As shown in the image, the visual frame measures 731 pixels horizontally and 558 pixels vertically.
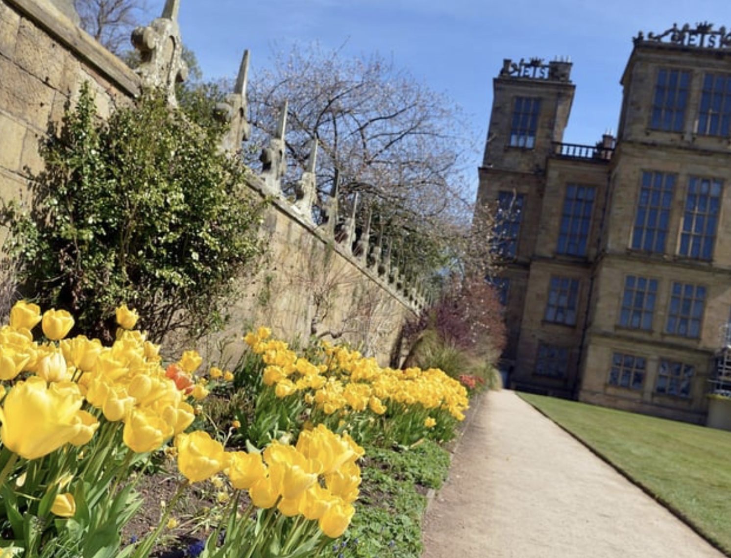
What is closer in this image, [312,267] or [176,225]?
[176,225]

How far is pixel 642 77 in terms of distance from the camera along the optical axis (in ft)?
93.6

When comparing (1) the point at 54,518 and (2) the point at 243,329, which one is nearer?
(1) the point at 54,518

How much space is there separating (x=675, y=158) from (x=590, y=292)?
22.9ft

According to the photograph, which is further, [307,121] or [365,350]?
[307,121]

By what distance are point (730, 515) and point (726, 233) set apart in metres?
24.3

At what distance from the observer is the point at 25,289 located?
3.76 m

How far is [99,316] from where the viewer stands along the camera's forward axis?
13.4 feet

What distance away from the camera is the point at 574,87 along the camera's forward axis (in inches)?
1400

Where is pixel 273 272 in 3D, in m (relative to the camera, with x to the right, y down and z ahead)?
(-0.97, -0.07, 7.18)

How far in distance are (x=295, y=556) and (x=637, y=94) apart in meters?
30.2

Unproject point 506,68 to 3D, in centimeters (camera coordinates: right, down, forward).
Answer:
(753, -1124, 3641)

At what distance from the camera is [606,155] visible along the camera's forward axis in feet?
111

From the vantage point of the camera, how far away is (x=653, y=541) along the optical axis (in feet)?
16.4

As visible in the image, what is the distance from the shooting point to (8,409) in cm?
93

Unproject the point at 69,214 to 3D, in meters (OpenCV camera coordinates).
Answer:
(-1.68, -0.37, 3.86)

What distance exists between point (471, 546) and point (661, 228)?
26884 mm

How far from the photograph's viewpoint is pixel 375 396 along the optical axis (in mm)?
4824

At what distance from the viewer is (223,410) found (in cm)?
434

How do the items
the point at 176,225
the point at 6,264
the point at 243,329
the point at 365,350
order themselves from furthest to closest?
the point at 365,350 > the point at 243,329 > the point at 176,225 > the point at 6,264

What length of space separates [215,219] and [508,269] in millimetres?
30811

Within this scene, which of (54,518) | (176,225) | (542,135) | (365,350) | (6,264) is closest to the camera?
(54,518)

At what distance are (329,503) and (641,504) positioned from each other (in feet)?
19.5
